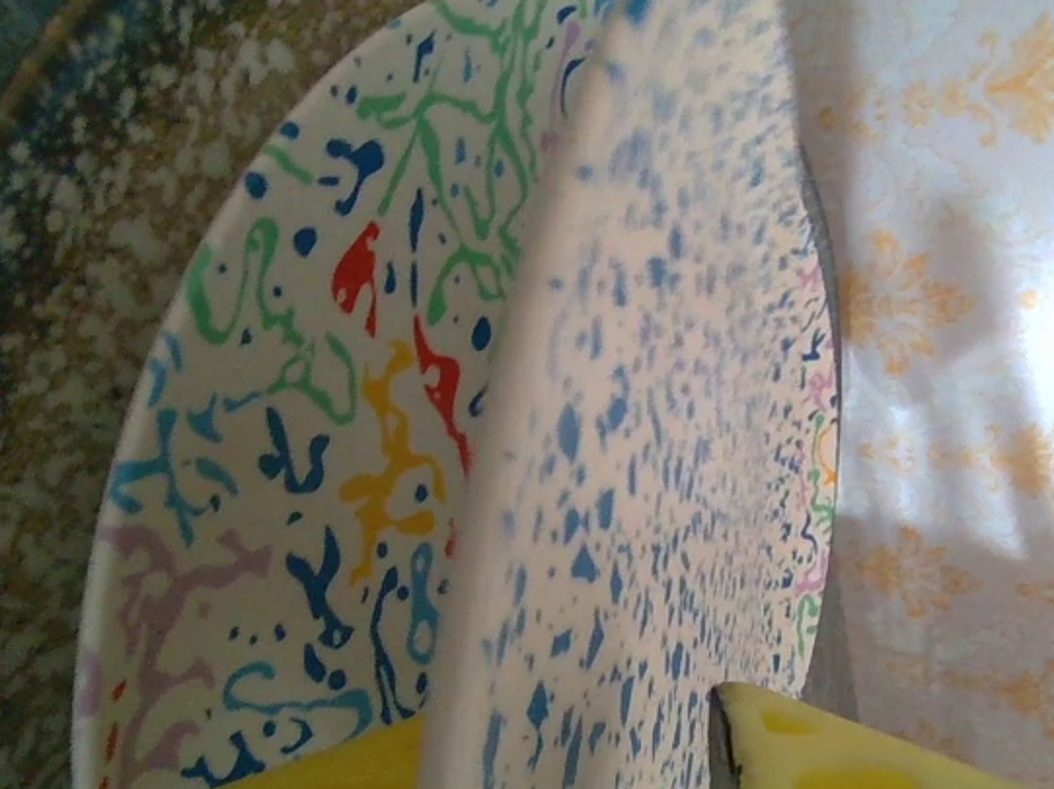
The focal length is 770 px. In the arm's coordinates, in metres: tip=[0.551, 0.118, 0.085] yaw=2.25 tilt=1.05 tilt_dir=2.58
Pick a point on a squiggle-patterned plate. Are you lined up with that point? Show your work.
Squiggle-patterned plate: pixel (267, 599)
Where the gripper would land, going straight down: (350, 643)
Offset right in the picture ≈ -0.013 m
Offset up in the picture ≈ 0.012 m
Picture right, in the arm's axes = (cos(yaw), sin(yaw)) = (cos(2.25), sin(2.25)) = (-0.628, 0.778)
Picture up, in the arm's axes = (-sin(yaw), cos(yaw)) = (-0.778, -0.628)
Move = offset right × picture right + offset up × picture up = -0.013 × (-0.628, 0.778) + 0.012 × (-0.778, -0.628) = (-0.001, -0.018) m
New position = tip + move = (0.551, 0.118) + (-0.001, -0.018) = (0.550, 0.100) m
Length of the move = √((-0.001)² + (-0.018)²) = 0.018 m
Lined up (within 0.02 m)? 0.018 < 0.02, so yes
